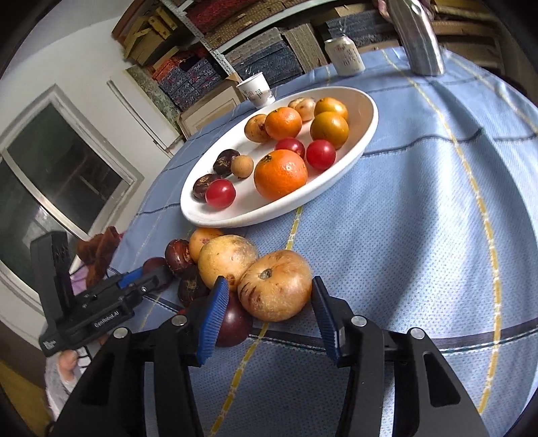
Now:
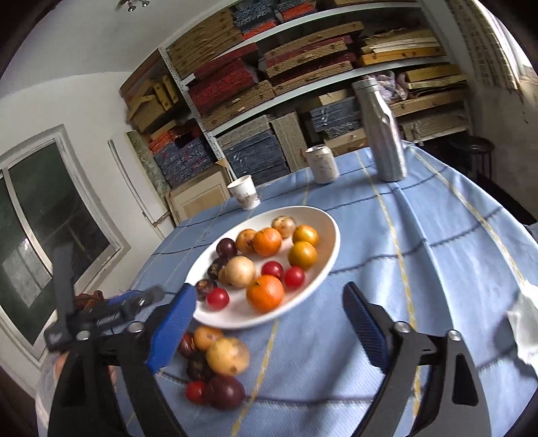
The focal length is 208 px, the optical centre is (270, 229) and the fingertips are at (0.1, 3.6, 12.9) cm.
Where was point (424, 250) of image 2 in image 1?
[485, 139]
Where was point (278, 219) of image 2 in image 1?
[296, 100]
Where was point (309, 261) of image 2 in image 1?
[339, 133]
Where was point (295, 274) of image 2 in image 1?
[321, 148]
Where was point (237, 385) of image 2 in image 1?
[240, 306]
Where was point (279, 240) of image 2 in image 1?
[298, 120]
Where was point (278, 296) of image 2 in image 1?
[298, 176]
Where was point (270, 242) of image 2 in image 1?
[287, 121]
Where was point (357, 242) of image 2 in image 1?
[398, 123]
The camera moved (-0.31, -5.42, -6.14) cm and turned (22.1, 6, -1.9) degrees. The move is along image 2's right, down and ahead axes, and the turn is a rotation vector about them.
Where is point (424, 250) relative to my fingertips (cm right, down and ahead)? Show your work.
Same point in image 1: (485, 139)
Lens distortion: too large to triangulate
Depth by eye ≈ 19.1 cm
Right of the camera ≈ 17.9 cm
Down from the camera ≈ 2.5 cm
Offset = (right, down, depth) − fingertips = (17.9, 2.5, 19.1) − (0.1, 3.6, 12.9) = (17.8, -1.1, 6.2) cm
Would the fingertips close on that exact spot? no
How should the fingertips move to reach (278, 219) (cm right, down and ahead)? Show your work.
Same point in image 1: (296, 100)
Lens distortion: too large to triangulate
Depth by eye ≈ 35.6 cm
Right of the camera = (x − centre x) × depth / focal length = (278 − 270) × 35.6 / 208 = 1.4 cm
Down from the camera = (y − centre y) × depth / focal length = (219 − 229) × 35.6 / 208 = -1.7 cm
Offset = (right, down, depth) − fingertips = (1.4, -1.7, 35.6) − (0.1, 3.6, 12.9) = (1.3, -5.3, 22.7) cm
Would the fingertips close on that exact spot? no
